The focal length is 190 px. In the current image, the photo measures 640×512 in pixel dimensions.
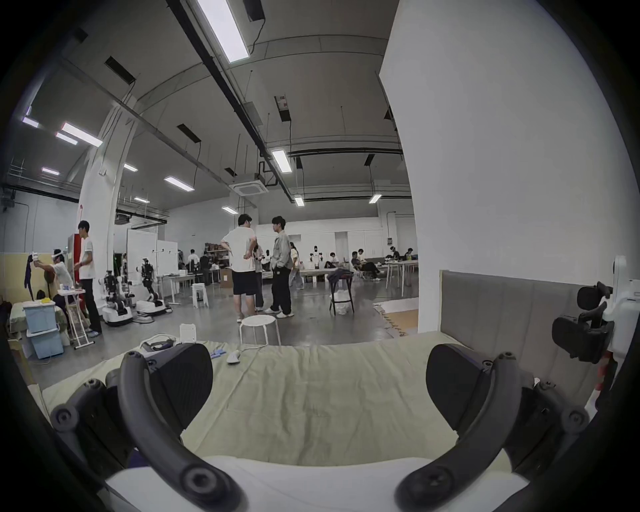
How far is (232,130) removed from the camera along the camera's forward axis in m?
4.96

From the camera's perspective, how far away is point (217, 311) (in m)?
3.45

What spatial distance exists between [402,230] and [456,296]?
892.5 cm

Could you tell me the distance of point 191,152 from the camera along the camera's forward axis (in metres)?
5.47

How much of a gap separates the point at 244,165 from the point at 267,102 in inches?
147.69

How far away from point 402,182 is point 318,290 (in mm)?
8055

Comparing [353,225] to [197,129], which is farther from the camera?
[353,225]

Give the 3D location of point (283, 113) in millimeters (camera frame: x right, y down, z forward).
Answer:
(-1128, -4394, 4660)

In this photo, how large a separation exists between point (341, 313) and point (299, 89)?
5.54 meters

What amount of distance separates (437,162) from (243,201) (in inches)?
387.75

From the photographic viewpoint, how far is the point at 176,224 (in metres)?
9.08

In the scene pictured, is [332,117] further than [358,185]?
No

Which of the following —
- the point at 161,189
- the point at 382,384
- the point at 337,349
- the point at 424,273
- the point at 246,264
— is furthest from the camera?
the point at 161,189

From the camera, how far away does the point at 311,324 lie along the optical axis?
2777mm

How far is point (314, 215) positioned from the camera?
9193 millimetres

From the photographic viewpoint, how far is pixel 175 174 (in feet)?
21.13

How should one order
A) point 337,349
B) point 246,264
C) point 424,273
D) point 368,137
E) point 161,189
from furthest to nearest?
point 161,189 → point 368,137 → point 246,264 → point 424,273 → point 337,349

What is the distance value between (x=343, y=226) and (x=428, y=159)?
7.96 meters

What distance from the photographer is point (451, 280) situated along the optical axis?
35.94 inches

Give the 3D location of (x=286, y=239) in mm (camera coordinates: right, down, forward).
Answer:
(-555, -287, 3097)

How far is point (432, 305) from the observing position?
125.9 cm

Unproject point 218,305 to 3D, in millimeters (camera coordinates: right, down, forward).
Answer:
(-2394, 1152, 3963)

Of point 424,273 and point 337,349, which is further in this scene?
point 424,273
